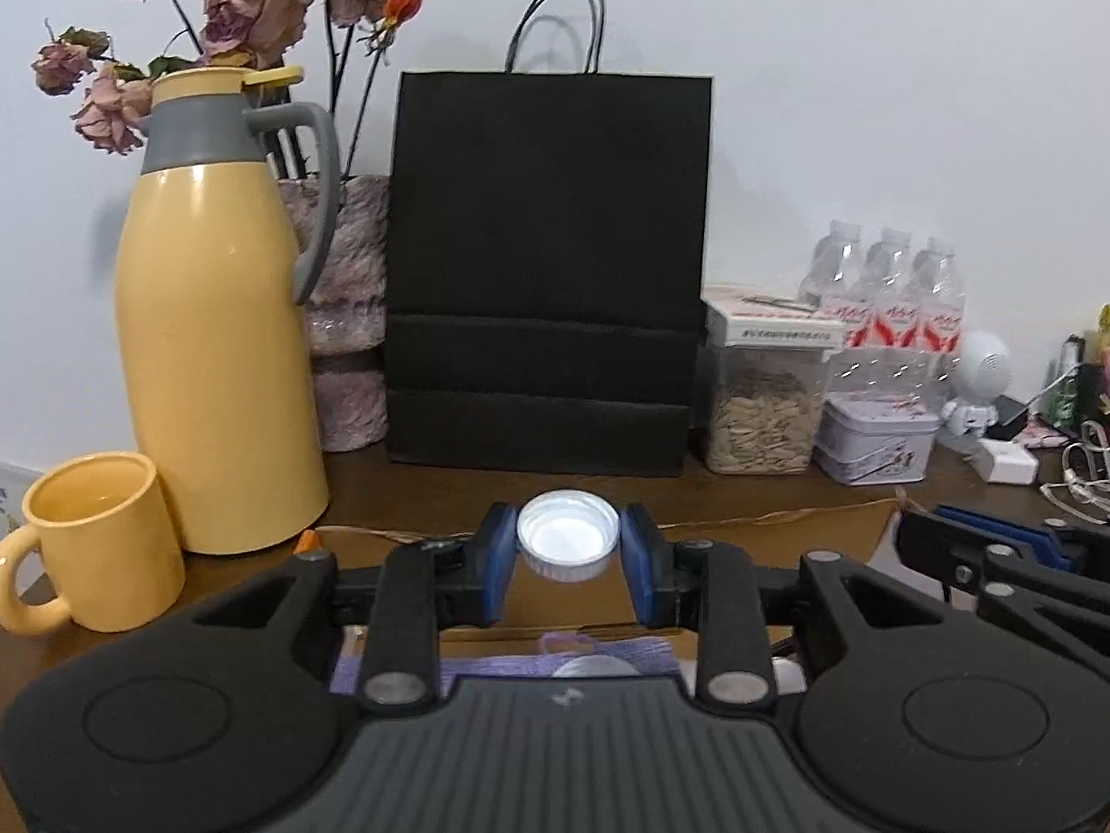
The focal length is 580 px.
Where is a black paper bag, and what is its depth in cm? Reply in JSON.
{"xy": [544, 276], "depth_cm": 44.9}
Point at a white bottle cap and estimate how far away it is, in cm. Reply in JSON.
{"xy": [567, 534], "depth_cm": 13.6}
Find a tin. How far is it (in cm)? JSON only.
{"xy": [874, 441], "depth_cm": 45.9}
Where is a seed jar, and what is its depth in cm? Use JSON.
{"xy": [763, 394], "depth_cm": 46.5}
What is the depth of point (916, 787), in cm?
3.8
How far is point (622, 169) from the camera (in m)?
0.423
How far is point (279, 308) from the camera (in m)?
0.331
